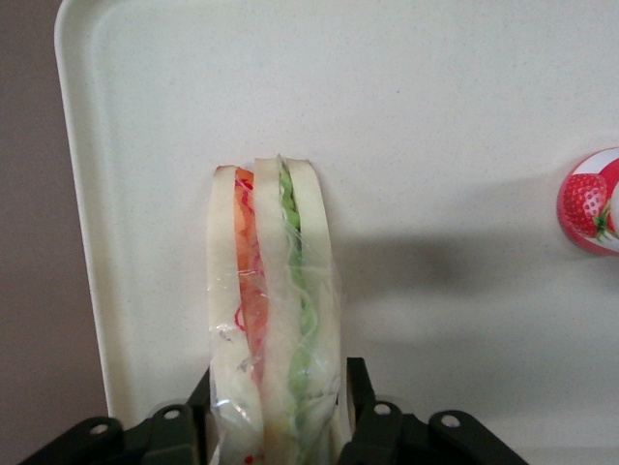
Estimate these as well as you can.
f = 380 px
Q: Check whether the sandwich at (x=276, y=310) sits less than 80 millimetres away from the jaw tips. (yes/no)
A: yes
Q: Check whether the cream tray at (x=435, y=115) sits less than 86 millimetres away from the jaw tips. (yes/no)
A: no
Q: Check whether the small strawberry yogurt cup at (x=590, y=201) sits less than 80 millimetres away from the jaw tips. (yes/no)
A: no
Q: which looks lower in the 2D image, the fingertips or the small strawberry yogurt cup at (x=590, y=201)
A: the fingertips
